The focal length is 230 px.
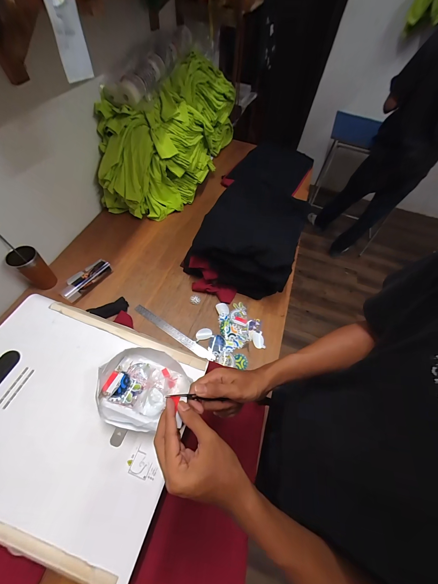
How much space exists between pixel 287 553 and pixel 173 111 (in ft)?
3.90

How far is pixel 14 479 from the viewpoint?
0.42 meters

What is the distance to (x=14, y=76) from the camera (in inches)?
22.69

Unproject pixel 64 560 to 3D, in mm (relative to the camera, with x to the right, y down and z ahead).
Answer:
(-252, 437, 370)

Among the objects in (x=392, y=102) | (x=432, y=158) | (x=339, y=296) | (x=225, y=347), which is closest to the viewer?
(x=225, y=347)

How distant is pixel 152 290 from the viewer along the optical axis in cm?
85.0

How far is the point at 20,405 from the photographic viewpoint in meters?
0.48

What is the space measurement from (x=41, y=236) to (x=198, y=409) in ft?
3.33

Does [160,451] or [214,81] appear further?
[214,81]

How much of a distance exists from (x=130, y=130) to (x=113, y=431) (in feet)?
3.23

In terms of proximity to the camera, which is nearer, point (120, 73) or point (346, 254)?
point (120, 73)

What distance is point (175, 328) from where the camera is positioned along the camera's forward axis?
766 millimetres

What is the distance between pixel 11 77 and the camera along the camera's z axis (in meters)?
0.58

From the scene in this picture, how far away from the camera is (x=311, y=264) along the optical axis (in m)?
2.05

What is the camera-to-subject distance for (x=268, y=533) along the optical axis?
0.25 metres

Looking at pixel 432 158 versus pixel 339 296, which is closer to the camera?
pixel 432 158

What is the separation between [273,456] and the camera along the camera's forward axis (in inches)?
18.31

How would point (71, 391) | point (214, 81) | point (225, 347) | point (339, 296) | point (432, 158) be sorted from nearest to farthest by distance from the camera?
point (71, 391), point (225, 347), point (214, 81), point (432, 158), point (339, 296)

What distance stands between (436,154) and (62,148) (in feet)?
6.46

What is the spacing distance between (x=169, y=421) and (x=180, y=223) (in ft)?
2.81

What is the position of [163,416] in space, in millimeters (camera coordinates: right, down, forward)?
(-78, 175, 318)

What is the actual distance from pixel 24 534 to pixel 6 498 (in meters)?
0.07

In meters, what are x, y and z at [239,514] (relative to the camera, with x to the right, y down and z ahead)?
(0.023, 0.255, 0.260)
